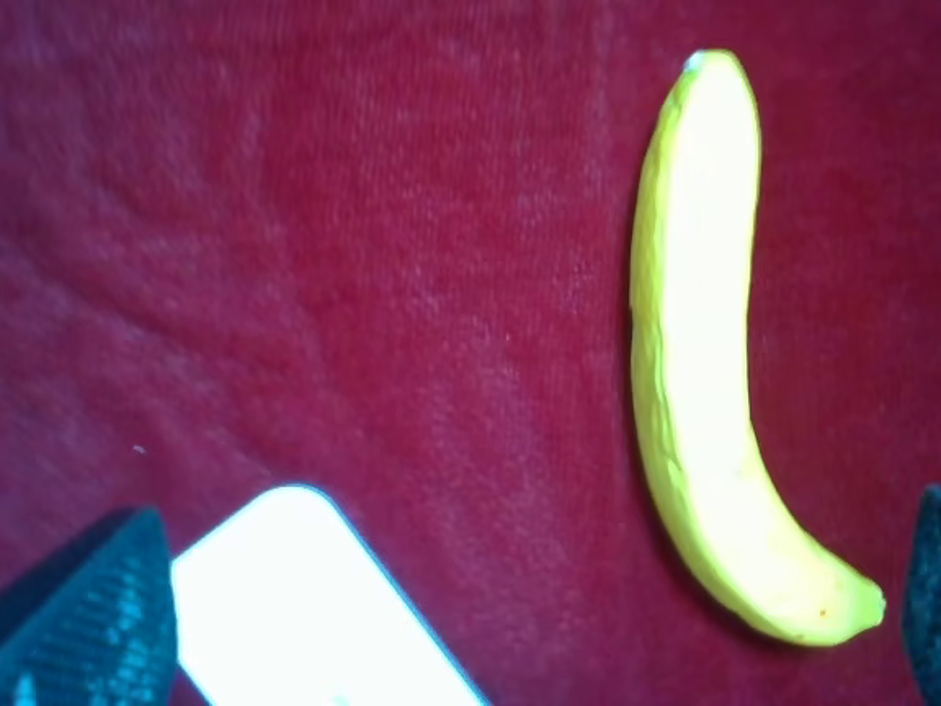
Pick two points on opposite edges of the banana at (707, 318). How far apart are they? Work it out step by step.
Actual size ≈ 16.4 cm
Edge pixels: (657, 121), (792, 643)
Apparent size = √((792 − 657)² + (643 − 121)²) = 539 px
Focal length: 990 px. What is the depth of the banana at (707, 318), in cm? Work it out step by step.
Depth = focal length × actual size ÷ apparent size = 990 × 16.4 ÷ 539 = 30.1 cm
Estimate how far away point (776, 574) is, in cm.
29.8
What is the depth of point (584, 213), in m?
0.321
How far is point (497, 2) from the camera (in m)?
0.315
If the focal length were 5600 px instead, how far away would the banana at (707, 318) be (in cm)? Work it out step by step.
Depth = focal length × actual size ÷ apparent size = 5600 × 16.4 ÷ 539 = 170.4 cm
